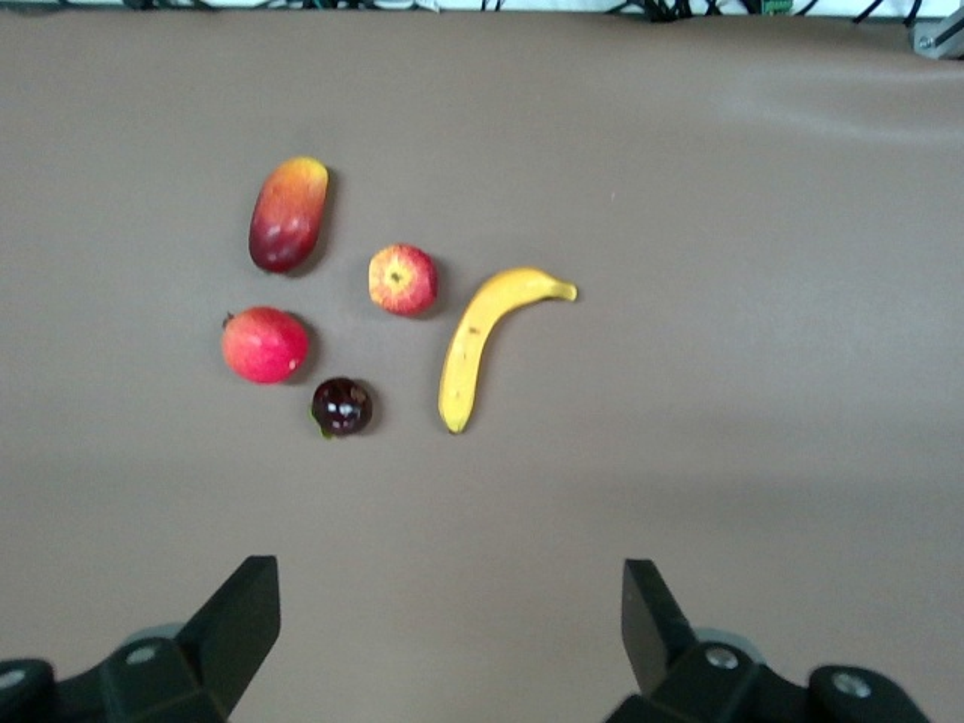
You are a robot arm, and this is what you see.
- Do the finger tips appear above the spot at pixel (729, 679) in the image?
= yes
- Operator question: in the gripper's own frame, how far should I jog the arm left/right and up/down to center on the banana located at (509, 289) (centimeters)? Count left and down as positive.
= [-3.2, -10.3]
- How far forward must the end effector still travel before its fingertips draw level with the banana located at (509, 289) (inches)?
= 16.7
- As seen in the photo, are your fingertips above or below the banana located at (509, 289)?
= below
